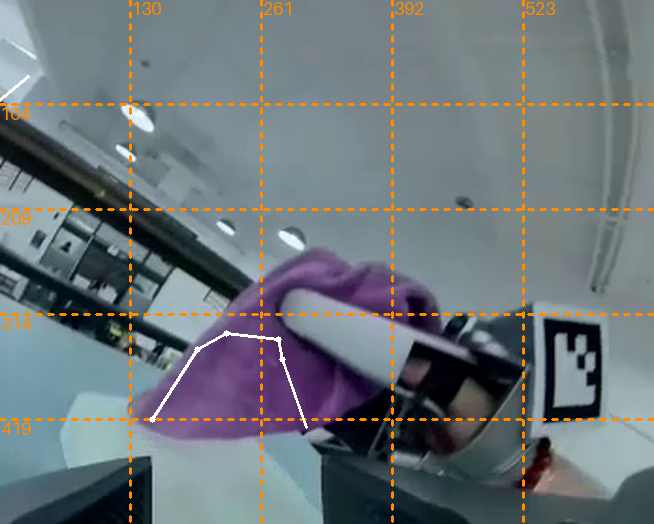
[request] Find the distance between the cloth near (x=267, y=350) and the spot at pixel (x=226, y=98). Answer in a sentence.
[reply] distance from the cloth near (x=267, y=350) to the spot at pixel (x=226, y=98) is roughly 4.39 m
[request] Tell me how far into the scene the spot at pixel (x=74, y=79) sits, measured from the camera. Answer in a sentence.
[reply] The z-distance from the camera to the spot at pixel (x=74, y=79) is 3.04 m.
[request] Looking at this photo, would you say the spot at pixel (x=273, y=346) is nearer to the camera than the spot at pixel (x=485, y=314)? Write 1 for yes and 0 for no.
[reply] 1
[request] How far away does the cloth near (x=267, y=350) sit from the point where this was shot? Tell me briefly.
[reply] The cloth near (x=267, y=350) is at a depth of 0.17 m.
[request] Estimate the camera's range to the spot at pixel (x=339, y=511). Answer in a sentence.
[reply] From where the picture was taken, the spot at pixel (x=339, y=511) is about 0.07 m away.
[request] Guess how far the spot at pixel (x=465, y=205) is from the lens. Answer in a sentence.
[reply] The camera sees the spot at pixel (x=465, y=205) at a depth of 3.50 m.
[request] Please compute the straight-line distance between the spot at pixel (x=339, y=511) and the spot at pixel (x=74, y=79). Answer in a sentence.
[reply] A straight line from the spot at pixel (x=339, y=511) to the spot at pixel (x=74, y=79) would be 5.65 m long.
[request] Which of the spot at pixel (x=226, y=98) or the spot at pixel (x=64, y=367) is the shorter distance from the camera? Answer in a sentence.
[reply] Out of the spot at pixel (x=226, y=98) and the spot at pixel (x=64, y=367), closest to the camera is the spot at pixel (x=64, y=367).
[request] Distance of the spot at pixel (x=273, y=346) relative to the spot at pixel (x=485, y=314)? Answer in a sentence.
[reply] A string stretched from the spot at pixel (x=485, y=314) to the spot at pixel (x=273, y=346) would measure 5.50 m.
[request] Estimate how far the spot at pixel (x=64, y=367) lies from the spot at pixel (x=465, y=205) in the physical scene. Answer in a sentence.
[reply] Measured in 3D, the distance from the spot at pixel (x=465, y=205) to the spot at pixel (x=64, y=367) is 3.91 m.
